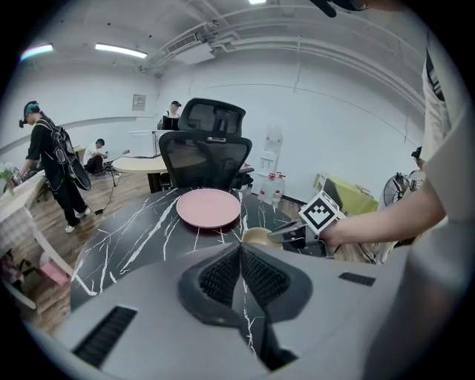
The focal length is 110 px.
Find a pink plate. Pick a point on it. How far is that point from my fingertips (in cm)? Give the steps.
Where the fingertips would meet: at (245, 241), depth ≈ 11.0 cm
Pink plate: at (208, 208), depth ≈ 44.4 cm
Ahead = object depth − fingertip depth = 44.4 − 11.0 = 33.4 cm
Right of the fingertips ≈ -12.5 cm
Down from the fingertips ≈ 2.5 cm
Straight-line distance = √(ahead² + right² + down²) = √(33.4² + (-12.5)² + 2.5²) = 35.7 cm
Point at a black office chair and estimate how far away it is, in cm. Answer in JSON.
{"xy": [205, 152], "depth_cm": 55.5}
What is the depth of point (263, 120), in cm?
187.1
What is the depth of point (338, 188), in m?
1.24
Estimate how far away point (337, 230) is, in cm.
19.7
